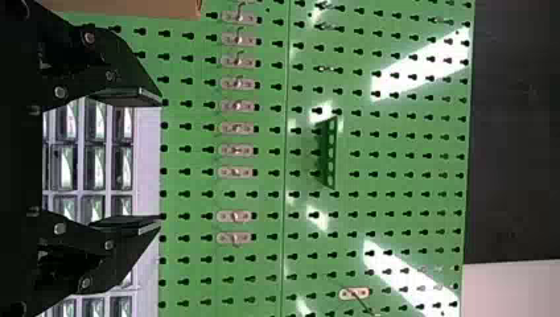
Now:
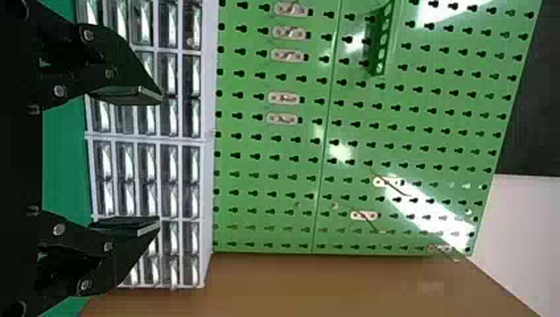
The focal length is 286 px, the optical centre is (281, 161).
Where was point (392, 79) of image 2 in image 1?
[346, 187]
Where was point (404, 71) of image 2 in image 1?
[357, 178]
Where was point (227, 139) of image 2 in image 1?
[173, 264]
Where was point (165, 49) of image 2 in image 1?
[91, 192]
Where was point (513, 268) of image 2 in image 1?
out of view
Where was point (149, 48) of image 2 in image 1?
[71, 192]
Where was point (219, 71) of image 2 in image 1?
[163, 193]
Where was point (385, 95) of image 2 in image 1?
[340, 203]
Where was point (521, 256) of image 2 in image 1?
out of view
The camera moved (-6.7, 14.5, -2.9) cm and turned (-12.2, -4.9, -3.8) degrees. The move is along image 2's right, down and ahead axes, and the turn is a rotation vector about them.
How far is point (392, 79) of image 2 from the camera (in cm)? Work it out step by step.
In image 1: (346, 187)
Lens distortion: small
Corrected for the turn = (346, 187) rotated by (12.2, 4.9, 3.8) degrees = (373, 131)
Shift in y = 131 - 79 = 52 px
Pixels from centre = 131 - 161 = -30 px
Depth = (focal length × move down - pixels from centre × move ahead) / shift = (286 × 14.5 - (-30) × (-2.9)) / 52 = (4147 - 87) / 52 = 4060 / 52 = 78.1 cm
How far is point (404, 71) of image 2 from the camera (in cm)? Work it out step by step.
In image 1: (357, 178)
Lens distortion: small
Corrected for the turn = (357, 178) rotated by (12.2, 4.9, 3.8) degrees = (385, 122)
Shift in y = 122 - 71 = 51 px
Pixels from centre = 122 - 161 = -39 px
Depth = (focal length × move down - pixels from centre × move ahead) / shift = (286 × 14.5 - (-39) × (-2.9)) / 51 = (4147 - 113.1) / 51 = 4033.9 / 51 = 79.1 cm
